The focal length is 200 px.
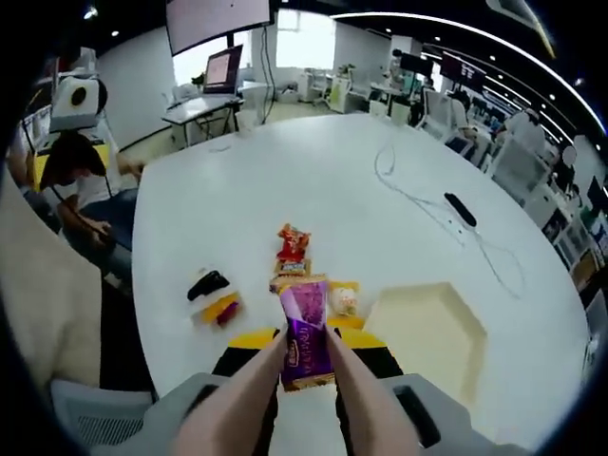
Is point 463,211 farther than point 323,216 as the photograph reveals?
Yes

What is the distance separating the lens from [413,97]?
2691 millimetres

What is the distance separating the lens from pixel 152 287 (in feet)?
0.774

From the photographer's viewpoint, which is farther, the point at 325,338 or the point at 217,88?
the point at 217,88

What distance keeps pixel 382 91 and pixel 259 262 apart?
3.763 metres

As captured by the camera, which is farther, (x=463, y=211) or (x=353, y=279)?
(x=463, y=211)

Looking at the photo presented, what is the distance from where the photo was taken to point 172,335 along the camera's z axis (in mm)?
196

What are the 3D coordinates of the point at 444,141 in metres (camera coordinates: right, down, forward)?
(1.279, -0.879, 1.411)

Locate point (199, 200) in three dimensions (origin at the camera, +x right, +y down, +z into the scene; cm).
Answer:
(-22.1, -7.0, 36.9)

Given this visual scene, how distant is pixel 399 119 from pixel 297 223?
29.77 inches

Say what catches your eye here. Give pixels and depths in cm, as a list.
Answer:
- white bench (285, 181): 41.6 cm

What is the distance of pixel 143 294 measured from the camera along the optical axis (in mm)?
226

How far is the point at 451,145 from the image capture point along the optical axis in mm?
1408

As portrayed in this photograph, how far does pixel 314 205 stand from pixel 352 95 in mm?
3649

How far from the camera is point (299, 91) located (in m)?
3.755

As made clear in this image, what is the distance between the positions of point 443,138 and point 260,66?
407.1cm

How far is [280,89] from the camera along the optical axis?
12.571 feet

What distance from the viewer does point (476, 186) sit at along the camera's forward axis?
501 mm
